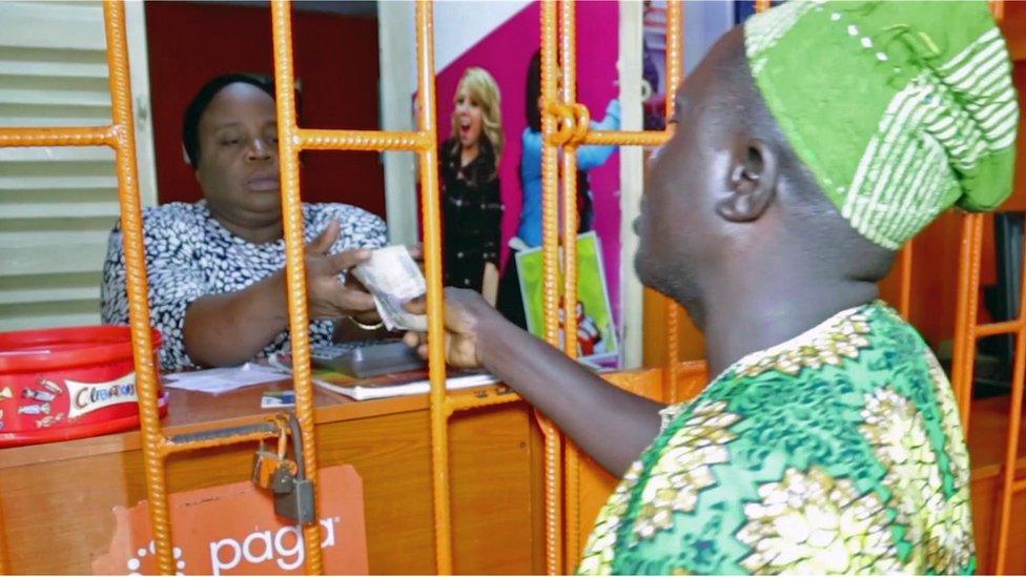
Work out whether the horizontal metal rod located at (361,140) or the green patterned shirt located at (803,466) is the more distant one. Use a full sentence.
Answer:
Of the pair the horizontal metal rod located at (361,140) and the green patterned shirt located at (803,466), the one farther out is the horizontal metal rod.
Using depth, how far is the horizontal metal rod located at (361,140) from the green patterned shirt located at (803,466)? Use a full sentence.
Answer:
The horizontal metal rod located at (361,140) and the green patterned shirt located at (803,466) sit about 0.61 m from each other.
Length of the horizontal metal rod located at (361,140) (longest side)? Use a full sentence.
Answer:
A ruler laid along the horizontal metal rod located at (361,140) would read about 0.15 m.
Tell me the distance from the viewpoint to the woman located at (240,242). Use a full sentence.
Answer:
In camera coordinates, the woman located at (240,242) has a depth of 2.58 m.
